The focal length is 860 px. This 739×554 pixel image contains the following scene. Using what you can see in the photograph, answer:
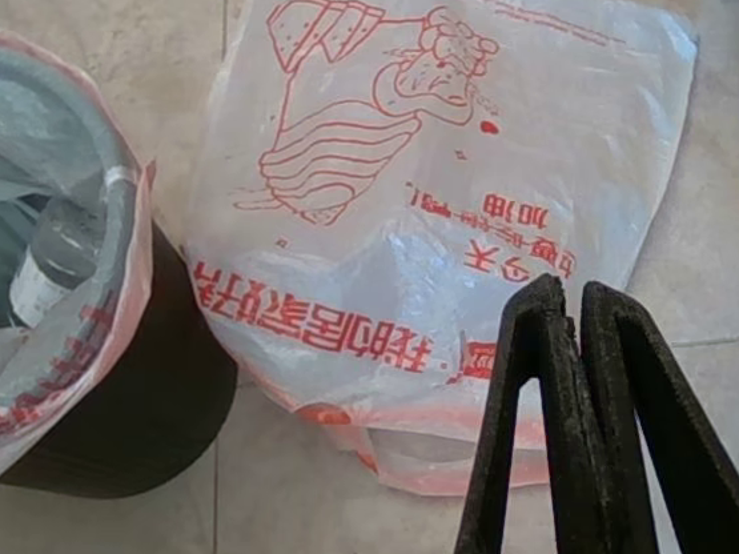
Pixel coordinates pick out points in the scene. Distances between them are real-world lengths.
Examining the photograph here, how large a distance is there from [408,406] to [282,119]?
0.252 m

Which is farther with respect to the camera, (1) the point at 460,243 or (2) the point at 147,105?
(2) the point at 147,105

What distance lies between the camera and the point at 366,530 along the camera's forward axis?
62.4 cm

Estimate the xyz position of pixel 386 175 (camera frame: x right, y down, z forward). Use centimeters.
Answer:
(1.5, -6.9, 60.3)

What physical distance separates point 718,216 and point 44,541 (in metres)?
0.575

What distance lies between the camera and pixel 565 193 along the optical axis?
619 millimetres

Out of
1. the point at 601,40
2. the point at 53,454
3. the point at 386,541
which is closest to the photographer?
the point at 53,454

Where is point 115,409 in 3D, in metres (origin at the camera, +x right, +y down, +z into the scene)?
(-0.152, 0.082, 0.549)

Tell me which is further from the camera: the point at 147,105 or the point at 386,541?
the point at 147,105

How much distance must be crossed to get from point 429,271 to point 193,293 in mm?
152

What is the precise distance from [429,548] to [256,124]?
1.156 ft

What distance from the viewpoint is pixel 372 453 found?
2.008ft

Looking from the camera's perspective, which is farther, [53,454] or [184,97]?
[184,97]

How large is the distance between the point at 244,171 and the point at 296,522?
27.4 centimetres

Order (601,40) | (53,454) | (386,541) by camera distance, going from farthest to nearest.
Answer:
(601,40)
(386,541)
(53,454)

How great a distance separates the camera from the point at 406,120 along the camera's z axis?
2.084 ft

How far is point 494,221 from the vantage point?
58.8cm

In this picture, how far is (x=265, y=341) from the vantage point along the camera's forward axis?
0.565 meters

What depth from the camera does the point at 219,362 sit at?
648mm

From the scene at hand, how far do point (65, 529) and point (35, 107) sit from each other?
317 millimetres

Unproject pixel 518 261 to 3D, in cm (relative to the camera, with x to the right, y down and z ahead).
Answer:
(10.1, -1.0, 56.9)

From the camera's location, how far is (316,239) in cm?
58.1

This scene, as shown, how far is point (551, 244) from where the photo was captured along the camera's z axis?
0.587 m
